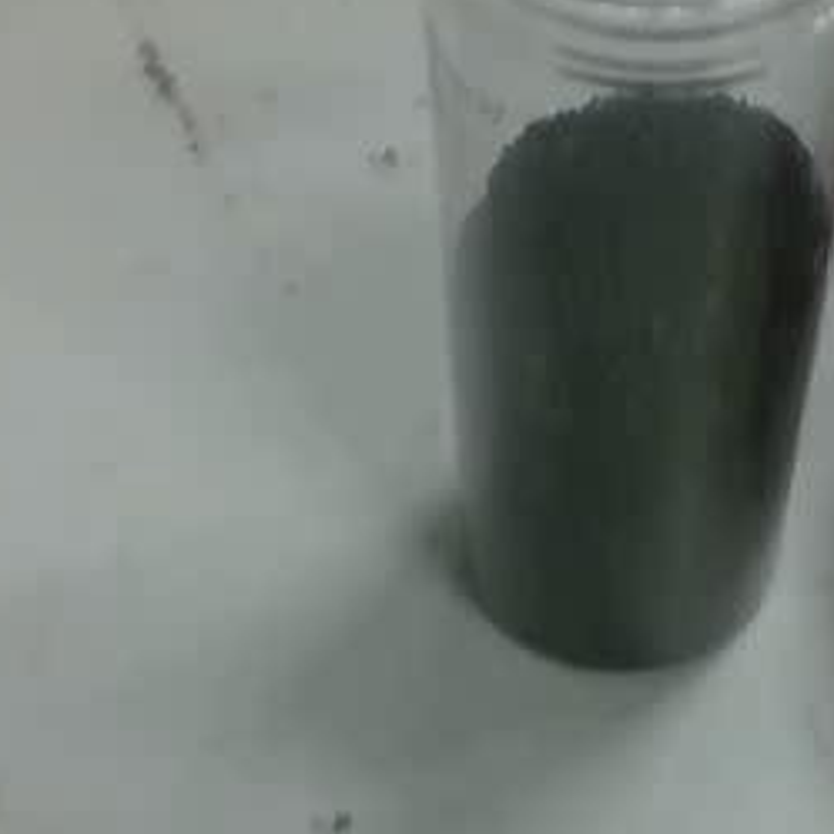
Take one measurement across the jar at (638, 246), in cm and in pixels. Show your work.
Actual size ~ 5.8 cm
Opposite edges: (443, 246), (832, 246)
Size in pixels = 832 - 443 = 389 px
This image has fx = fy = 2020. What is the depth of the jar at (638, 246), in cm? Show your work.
Distance from the camera = focal length * actual size / size in pixels = 2020 * 5.8 / 389 = 30.1 cm
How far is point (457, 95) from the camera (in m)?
0.280
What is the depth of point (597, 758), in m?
0.384
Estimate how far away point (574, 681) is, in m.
0.393
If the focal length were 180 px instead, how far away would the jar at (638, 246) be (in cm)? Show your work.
Distance from the camera = focal length * actual size / size in pixels = 180 * 5.8 / 389 = 2.7 cm
